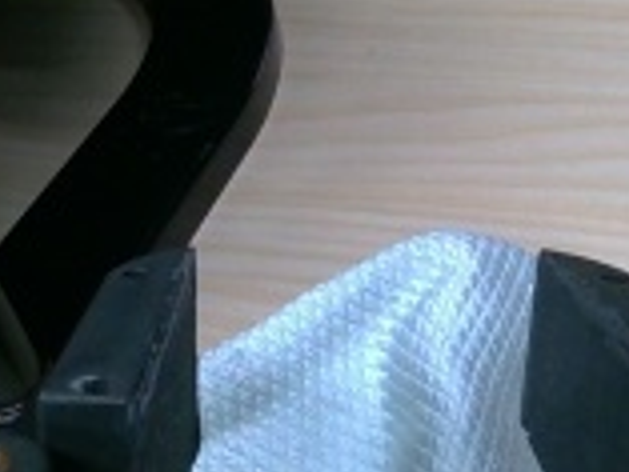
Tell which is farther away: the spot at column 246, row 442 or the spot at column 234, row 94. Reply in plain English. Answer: Looking at the spot at column 246, row 442 and the spot at column 234, row 94, the one further back is the spot at column 234, row 94.
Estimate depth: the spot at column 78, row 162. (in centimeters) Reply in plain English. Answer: Judging by eye, the spot at column 78, row 162 is 23.0 cm from the camera.
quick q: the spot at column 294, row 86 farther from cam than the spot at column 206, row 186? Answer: Yes
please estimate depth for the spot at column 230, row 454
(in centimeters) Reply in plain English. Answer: Measured from the camera, the spot at column 230, row 454 is 15.9 cm away.
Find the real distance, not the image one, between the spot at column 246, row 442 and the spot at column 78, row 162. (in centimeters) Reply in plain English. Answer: The actual distance between the spot at column 246, row 442 and the spot at column 78, row 162 is close to 10.4 cm.
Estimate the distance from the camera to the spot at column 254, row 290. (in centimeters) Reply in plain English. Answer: The estimated depth of the spot at column 254, row 290 from the camera is 20.3 cm.
